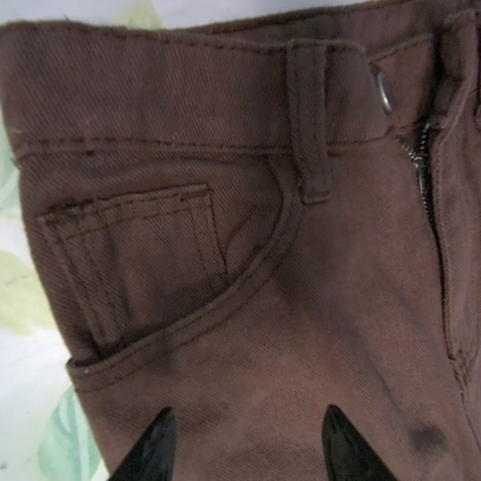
Relative to the jaws, the side-to-side position of the trousers at pixel [331, 203] is 4.1 centimeters right.
For the fingertips to be even with the trousers at pixel [331, 203], the arm must advance 6.3 centimeters.
